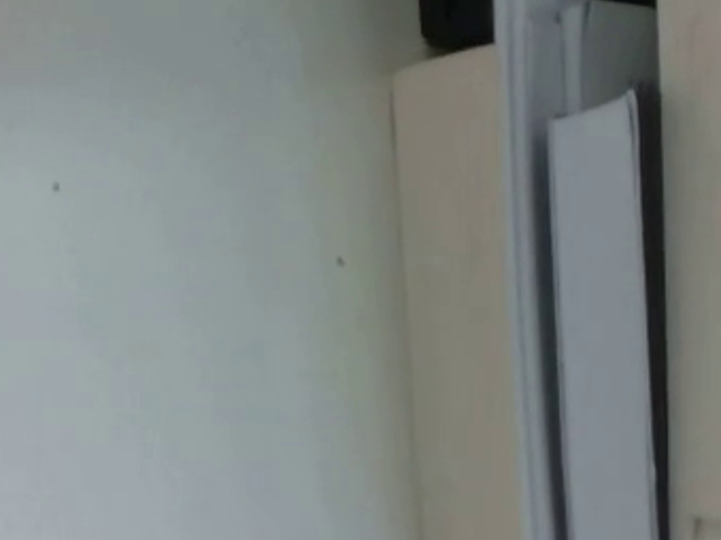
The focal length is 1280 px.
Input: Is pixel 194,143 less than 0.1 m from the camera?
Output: no
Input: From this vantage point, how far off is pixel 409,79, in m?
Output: 0.234 m
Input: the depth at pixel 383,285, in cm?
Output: 23.9 cm
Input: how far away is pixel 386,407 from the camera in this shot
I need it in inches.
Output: 9.3 in
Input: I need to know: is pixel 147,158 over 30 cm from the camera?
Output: no
